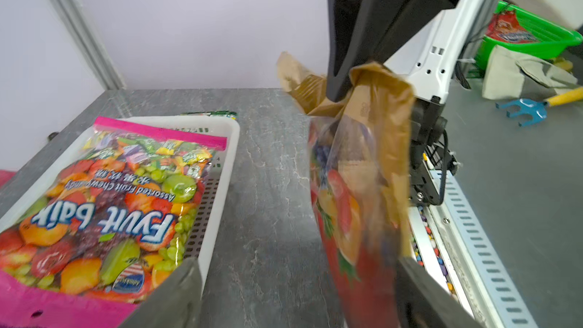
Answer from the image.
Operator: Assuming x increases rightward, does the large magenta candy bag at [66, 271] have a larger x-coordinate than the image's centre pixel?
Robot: No
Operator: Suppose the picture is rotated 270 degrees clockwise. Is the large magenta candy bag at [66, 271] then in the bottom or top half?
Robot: Bottom
